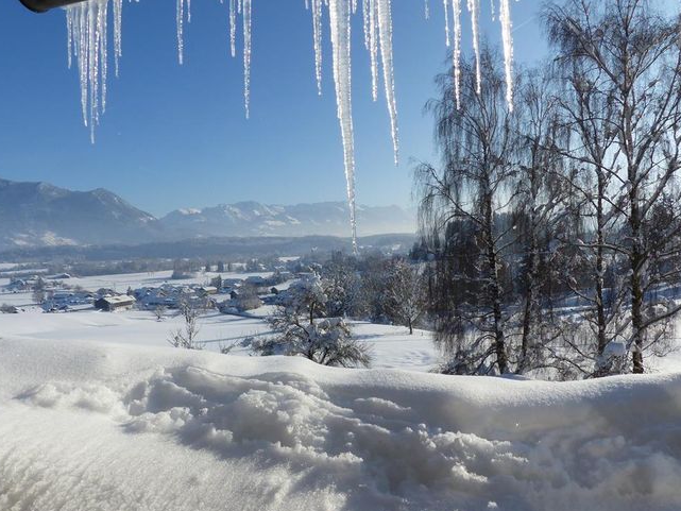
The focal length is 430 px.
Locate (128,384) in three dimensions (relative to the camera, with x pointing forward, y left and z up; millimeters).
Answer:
(2349, 1174, -712)

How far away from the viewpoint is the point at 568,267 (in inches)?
273

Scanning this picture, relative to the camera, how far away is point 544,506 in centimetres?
139

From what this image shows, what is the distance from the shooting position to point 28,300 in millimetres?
64841

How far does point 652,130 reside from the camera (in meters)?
6.12

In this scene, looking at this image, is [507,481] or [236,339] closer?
[507,481]

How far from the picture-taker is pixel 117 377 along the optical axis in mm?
2416

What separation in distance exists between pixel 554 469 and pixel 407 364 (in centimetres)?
1748

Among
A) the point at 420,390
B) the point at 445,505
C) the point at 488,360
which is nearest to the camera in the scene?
the point at 445,505

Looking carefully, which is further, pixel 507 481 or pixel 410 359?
pixel 410 359

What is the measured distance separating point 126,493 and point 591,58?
7.84 m

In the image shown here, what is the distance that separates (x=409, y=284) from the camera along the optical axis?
2919cm

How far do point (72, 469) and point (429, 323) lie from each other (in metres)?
8.14

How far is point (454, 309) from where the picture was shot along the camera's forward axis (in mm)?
8483

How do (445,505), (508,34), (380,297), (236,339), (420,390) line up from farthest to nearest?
1. (380,297)
2. (236,339)
3. (508,34)
4. (420,390)
5. (445,505)

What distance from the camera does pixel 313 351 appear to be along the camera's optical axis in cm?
1399

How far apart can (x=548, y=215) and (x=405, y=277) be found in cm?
2220

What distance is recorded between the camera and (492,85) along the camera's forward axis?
8086 mm

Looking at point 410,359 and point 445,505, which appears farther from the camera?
point 410,359

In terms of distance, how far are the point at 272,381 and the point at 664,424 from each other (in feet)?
5.31

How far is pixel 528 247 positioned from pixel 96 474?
7359 mm

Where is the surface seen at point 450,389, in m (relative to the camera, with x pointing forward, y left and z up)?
(1.82, -0.47, -0.58)

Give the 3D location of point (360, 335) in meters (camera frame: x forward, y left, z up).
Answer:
(26.90, -1.28, -5.06)
